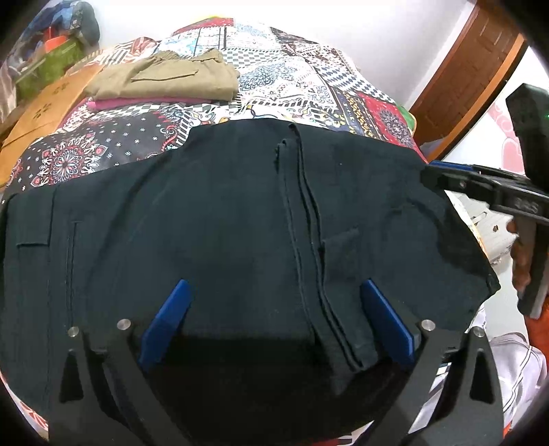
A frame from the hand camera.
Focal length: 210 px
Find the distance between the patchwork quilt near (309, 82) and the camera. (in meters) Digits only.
0.326

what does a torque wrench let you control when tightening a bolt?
how much turning force is applied

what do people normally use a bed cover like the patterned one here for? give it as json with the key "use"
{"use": "covering a bed and keeping warm"}

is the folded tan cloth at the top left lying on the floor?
no, it's up on the bed

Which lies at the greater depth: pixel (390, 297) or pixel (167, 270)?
pixel (167, 270)

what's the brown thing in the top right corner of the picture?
a wooden door

